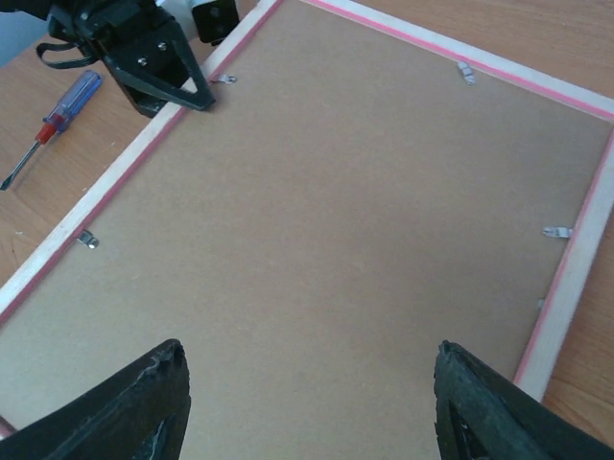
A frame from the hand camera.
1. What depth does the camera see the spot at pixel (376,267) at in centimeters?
about 26.7 centimetres
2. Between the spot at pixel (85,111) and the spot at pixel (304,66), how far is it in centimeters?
about 32.8 centimetres
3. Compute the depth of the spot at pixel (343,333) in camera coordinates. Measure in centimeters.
about 25.1 centimetres
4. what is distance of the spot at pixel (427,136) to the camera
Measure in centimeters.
about 29.8 centimetres
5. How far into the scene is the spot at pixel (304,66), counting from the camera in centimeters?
about 32.8 centimetres
